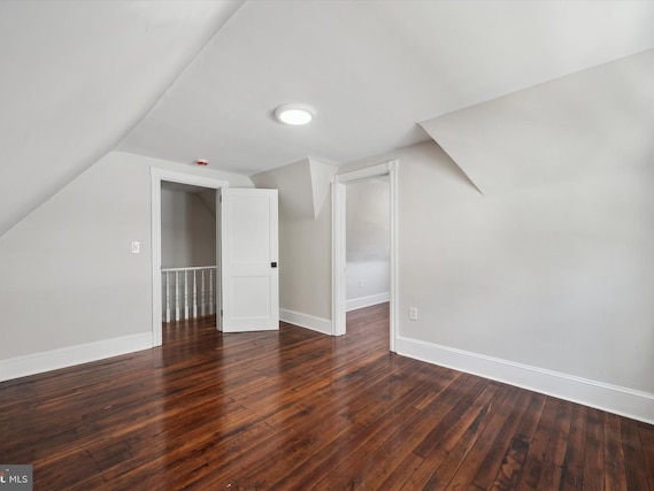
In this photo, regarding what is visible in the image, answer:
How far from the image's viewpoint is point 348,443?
1.77 m

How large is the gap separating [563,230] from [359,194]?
9.65 feet

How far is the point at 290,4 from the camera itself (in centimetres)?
126

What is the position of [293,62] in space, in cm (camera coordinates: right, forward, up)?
(-19, 165, 103)

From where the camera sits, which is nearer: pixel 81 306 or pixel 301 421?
pixel 301 421

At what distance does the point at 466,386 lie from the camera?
2.51 meters

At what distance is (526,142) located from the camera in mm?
2237

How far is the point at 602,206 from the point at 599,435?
155cm

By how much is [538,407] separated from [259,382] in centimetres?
218

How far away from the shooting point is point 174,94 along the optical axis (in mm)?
1953

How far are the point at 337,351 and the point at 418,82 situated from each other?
2682mm

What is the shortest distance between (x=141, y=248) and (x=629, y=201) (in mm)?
4474

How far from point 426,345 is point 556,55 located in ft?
8.27

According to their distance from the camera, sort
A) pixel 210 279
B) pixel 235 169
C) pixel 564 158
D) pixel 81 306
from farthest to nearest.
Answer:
pixel 210 279, pixel 235 169, pixel 81 306, pixel 564 158

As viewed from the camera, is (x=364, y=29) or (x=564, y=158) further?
(x=564, y=158)

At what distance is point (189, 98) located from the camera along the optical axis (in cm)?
201

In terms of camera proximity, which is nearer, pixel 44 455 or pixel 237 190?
pixel 44 455

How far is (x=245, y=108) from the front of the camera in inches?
85.3

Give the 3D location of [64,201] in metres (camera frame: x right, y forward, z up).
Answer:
(-2.63, 2.86, 0.44)

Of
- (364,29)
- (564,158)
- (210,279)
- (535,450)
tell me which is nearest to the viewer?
(364,29)

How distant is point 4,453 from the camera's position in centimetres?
163

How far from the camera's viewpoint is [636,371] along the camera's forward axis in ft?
6.81

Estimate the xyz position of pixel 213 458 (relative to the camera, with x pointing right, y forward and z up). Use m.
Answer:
(-0.64, 1.63, -1.20)
